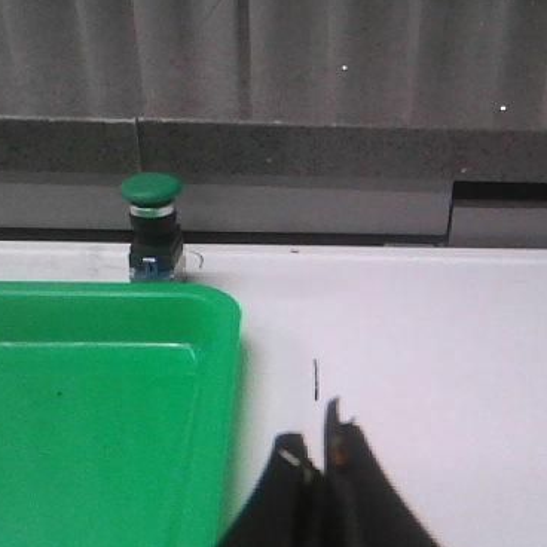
What's the fingertip-to-target distance if the target is the green button, in inches? Digits only.
14

